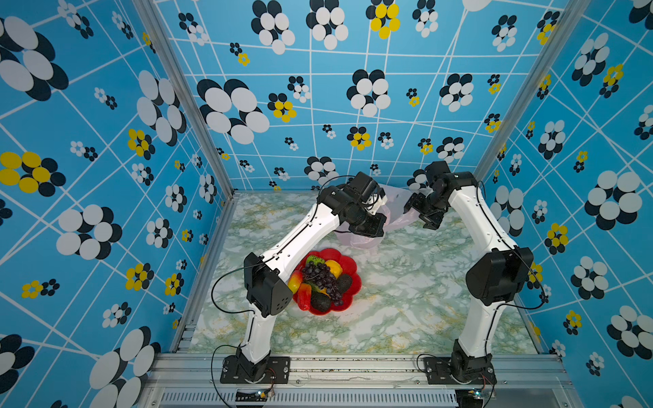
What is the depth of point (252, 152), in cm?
109.5
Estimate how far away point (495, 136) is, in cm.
101.8
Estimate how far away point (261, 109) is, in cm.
95.6
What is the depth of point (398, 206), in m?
0.81
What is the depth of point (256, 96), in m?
0.92
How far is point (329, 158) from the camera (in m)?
1.13
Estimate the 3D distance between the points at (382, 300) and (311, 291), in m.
0.26
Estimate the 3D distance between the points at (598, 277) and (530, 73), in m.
0.66
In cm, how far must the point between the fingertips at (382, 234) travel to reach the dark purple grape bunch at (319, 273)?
25.4
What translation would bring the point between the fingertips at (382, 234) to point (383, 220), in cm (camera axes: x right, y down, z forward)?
-1.6, -4.5, -8.9
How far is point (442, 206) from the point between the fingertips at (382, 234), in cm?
19.1
